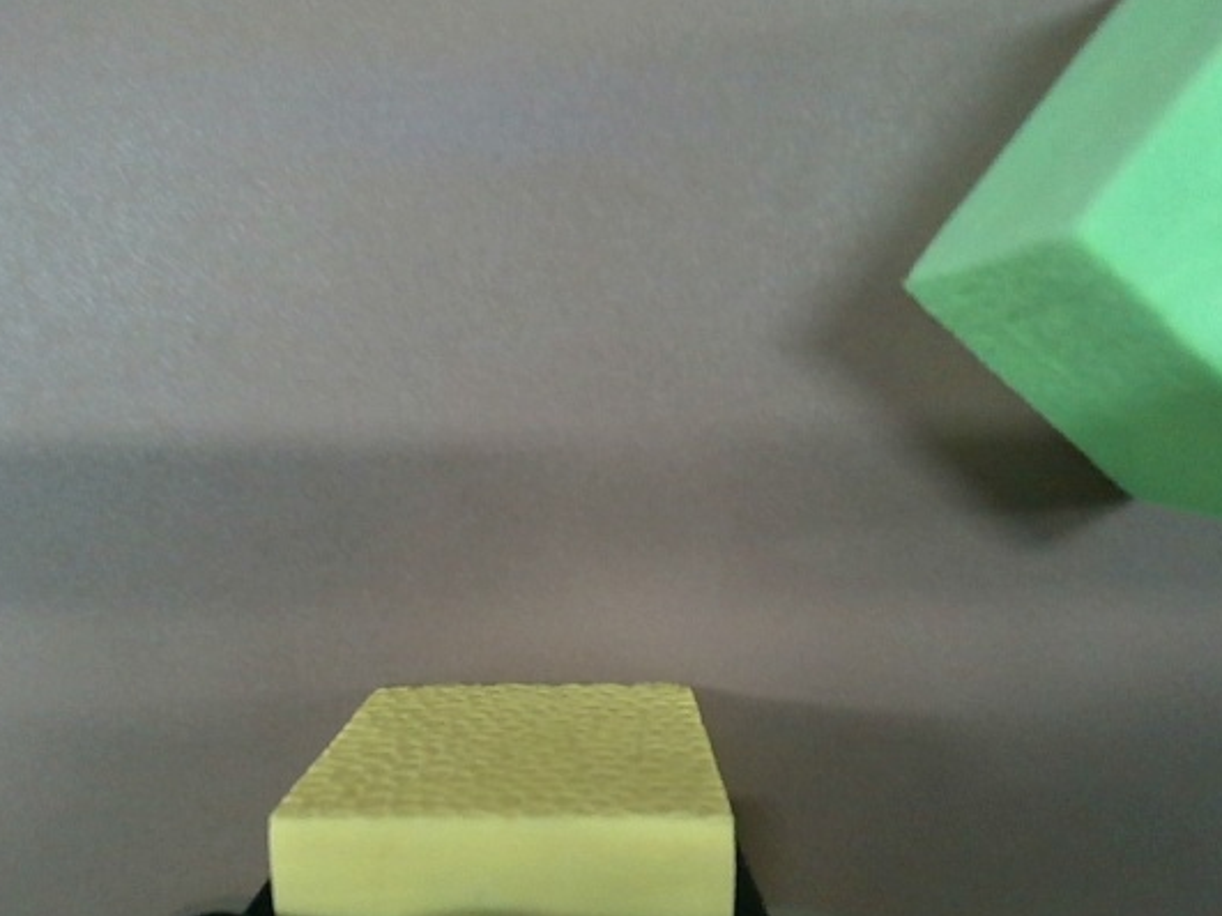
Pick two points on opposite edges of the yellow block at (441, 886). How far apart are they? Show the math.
Actual size ~ 5.6 cm
Endpoints: (275, 886), (732, 886)
Apparent size = 732 - 275 = 457 px
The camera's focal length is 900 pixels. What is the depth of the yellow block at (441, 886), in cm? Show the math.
Depth = focal length * actual size / apparent size = 900 * 5.6 / 457 = 11.0 cm
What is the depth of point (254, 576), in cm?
16.5
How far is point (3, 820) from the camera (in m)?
0.177
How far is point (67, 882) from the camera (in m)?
0.179
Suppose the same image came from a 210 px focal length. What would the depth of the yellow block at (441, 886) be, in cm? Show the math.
Depth = focal length * actual size / apparent size = 210 * 5.6 / 457 = 2.6 cm
